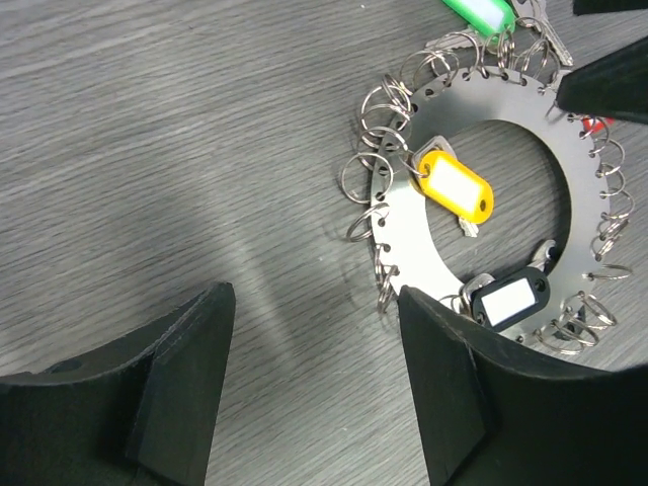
Q: Is this statement true or false: the red-tagged key at (599, 126) is not to the right of the green-tagged key at (489, 15)?
A: False.
Q: If the camera wanted to lean toward the green-tagged key at (489, 15), which way would it lean, left or right?
A: Right.
Q: For the longest reach from an image edge to the red-tagged key at (599, 126), should the arm enter from the left or right edge?
A: Left.
